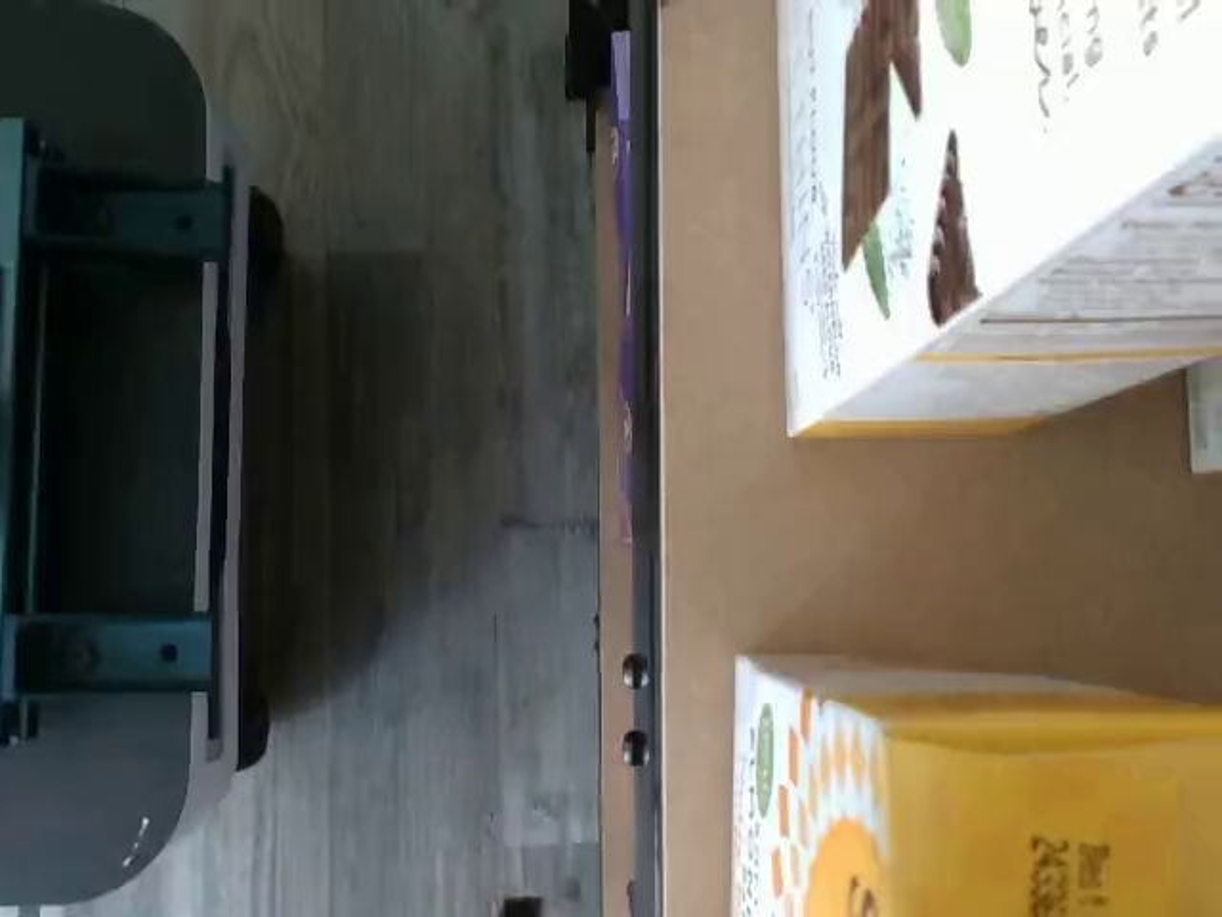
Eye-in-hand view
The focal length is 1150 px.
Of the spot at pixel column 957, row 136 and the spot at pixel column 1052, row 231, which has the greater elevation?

the spot at pixel column 1052, row 231

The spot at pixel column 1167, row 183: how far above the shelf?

17.1 centimetres

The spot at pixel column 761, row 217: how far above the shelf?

0.0 centimetres

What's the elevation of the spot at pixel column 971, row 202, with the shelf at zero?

13.3 centimetres

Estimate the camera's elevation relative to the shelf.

26.7 centimetres

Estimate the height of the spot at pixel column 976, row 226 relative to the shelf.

13.3 centimetres

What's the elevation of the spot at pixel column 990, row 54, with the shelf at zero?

14.2 centimetres

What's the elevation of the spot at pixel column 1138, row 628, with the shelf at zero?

0.0 centimetres

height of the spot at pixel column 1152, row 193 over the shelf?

16.8 centimetres

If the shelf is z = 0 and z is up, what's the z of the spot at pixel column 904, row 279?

10.4 centimetres

